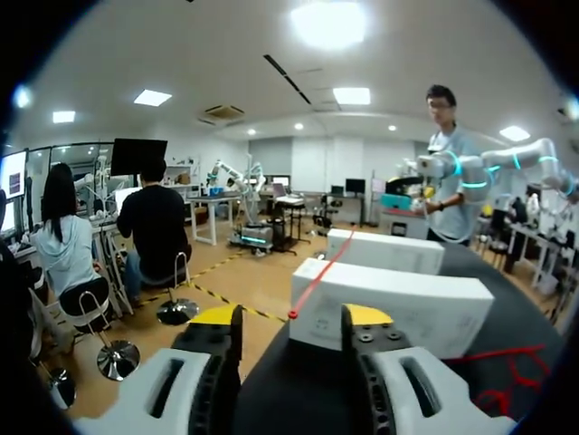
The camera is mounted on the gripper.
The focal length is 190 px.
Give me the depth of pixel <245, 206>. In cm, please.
293.2 cm.

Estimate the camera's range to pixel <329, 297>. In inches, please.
8.4 in.

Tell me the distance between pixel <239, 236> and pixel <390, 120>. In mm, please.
3750 mm.

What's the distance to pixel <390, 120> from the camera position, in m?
3.240 m.

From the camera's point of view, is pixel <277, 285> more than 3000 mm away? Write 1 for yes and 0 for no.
0

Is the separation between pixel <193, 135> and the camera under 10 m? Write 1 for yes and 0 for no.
1

